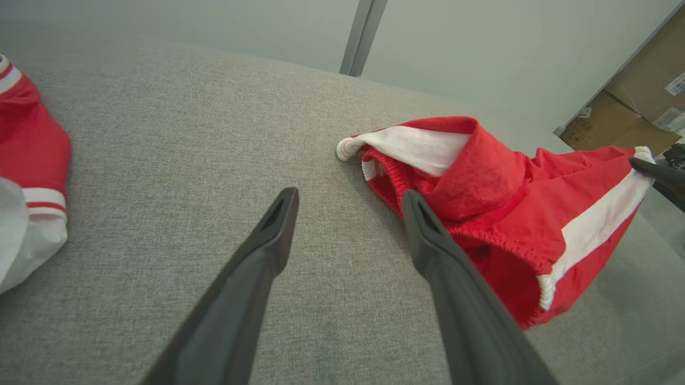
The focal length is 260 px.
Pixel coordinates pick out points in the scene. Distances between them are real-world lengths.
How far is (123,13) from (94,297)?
1.859 feet

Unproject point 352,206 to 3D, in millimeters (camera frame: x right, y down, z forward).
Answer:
(10, 18, 220)

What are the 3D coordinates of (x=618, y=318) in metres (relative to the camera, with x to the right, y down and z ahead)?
(0.279, 0.135, 0.242)

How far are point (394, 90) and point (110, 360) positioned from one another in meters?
0.43

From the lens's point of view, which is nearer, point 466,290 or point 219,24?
point 466,290

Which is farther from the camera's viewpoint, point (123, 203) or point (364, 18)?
point (364, 18)

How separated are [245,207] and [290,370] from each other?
0.11 meters

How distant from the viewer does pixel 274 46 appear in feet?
1.89

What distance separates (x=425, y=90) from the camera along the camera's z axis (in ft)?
2.55

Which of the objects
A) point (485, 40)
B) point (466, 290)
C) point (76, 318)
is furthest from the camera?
point (485, 40)

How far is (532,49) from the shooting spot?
73.0 centimetres

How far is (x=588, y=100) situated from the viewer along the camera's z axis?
36.08 inches

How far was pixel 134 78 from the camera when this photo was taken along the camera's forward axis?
24.6 centimetres

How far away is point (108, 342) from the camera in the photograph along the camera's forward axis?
122 millimetres

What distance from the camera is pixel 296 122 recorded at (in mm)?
271

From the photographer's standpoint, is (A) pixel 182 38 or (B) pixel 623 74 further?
(B) pixel 623 74

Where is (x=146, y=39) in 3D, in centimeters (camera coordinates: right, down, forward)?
(-23.5, -17.7, 30.4)

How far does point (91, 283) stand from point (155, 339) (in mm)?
48

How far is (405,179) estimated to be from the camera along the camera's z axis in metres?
0.21

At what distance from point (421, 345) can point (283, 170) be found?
0.17 metres

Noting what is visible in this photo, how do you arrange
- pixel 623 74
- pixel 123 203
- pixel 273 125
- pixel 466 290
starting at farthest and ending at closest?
pixel 623 74 > pixel 273 125 > pixel 123 203 > pixel 466 290

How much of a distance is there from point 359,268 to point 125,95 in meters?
0.25

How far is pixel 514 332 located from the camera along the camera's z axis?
5.8 centimetres
